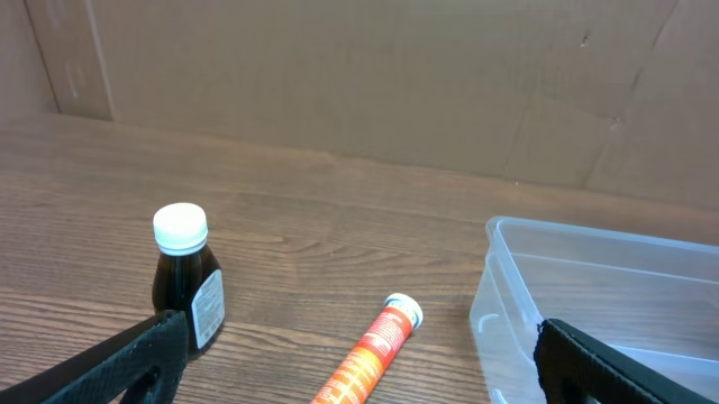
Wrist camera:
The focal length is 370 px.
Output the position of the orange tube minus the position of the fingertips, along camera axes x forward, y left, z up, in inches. [5.1, 0.3, -3.2]
